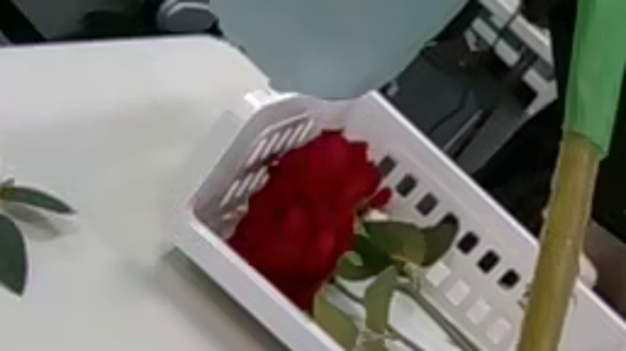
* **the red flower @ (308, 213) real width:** 7.5 cm
